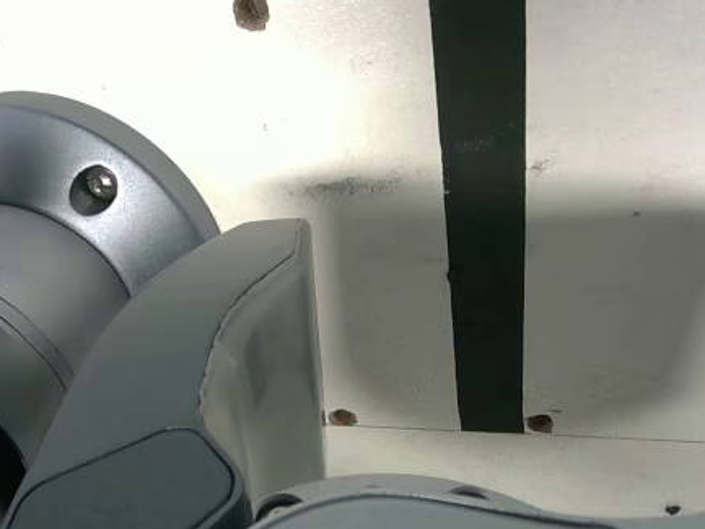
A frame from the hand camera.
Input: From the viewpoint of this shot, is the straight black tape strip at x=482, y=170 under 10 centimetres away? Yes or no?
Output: no
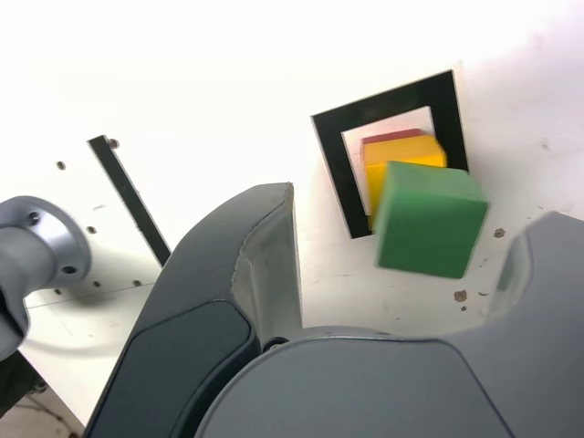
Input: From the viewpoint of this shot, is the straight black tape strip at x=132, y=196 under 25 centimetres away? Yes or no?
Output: no
